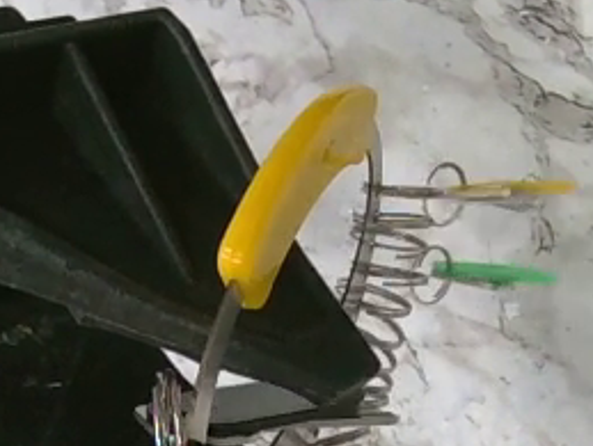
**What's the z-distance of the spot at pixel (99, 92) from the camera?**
16.0 centimeters.

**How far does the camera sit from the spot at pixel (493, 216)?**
34.7 centimeters.

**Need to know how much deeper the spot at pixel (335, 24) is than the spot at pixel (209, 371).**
25.2 centimeters.

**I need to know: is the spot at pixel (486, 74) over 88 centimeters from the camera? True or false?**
False.

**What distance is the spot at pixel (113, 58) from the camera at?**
17.0 centimeters.

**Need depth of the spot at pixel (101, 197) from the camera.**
15.7 centimeters.

